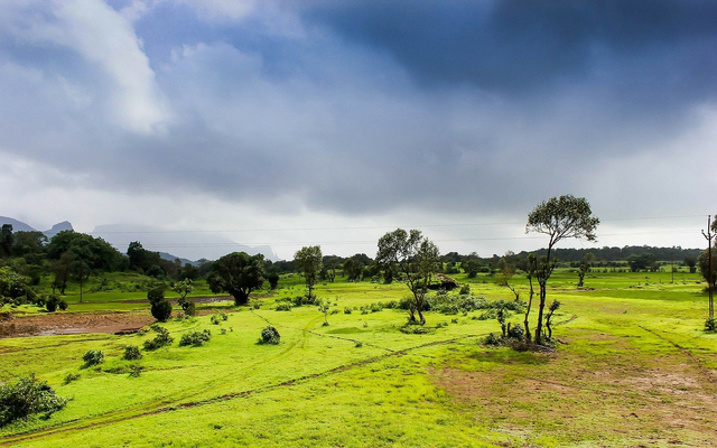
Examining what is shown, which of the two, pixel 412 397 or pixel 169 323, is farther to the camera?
pixel 169 323

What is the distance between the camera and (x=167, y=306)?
1693 inches

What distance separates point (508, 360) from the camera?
23.1m

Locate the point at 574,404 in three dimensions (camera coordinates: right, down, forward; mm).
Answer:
(9211, 7727, 15312)

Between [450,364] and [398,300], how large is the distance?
37.9 metres

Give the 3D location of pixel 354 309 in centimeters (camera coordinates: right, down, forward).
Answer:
(-54, 1171, 4900)

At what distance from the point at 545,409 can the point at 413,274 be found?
26.5 m

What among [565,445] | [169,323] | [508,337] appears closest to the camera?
[565,445]

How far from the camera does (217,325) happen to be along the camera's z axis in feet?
117

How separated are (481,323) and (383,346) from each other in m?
15.4

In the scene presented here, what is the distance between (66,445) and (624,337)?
35482 mm

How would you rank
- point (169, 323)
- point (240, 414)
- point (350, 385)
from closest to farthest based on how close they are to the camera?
point (240, 414), point (350, 385), point (169, 323)

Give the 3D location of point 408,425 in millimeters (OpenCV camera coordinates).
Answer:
(1814, 7318, 13047)

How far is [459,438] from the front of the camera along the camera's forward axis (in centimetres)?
1203

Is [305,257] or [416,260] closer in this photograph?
[416,260]

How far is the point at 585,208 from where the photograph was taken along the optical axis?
2653 centimetres

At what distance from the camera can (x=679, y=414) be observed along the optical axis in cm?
1406

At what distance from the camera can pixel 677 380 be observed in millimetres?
18344

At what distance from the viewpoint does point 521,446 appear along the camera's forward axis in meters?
11.6

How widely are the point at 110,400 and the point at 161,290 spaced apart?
32505 mm

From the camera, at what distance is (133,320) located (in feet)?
154

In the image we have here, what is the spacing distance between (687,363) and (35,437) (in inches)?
1257

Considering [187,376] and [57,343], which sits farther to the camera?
[57,343]
